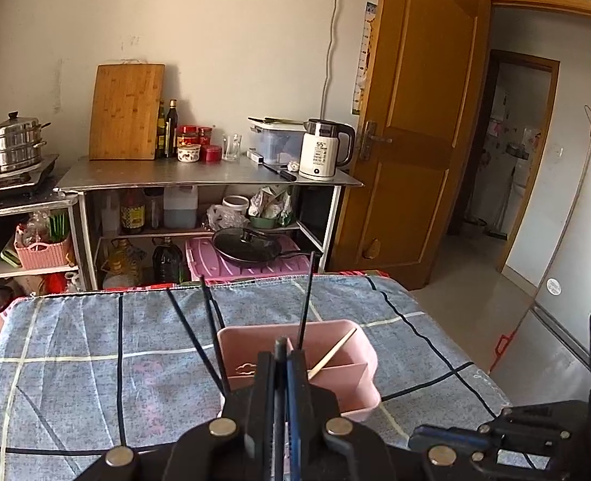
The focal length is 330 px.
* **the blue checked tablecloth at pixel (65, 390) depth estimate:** 1.1 feet
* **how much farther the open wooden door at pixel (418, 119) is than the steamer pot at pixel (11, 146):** 2.1 feet
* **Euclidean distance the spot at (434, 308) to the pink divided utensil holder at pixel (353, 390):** 6.0 feet
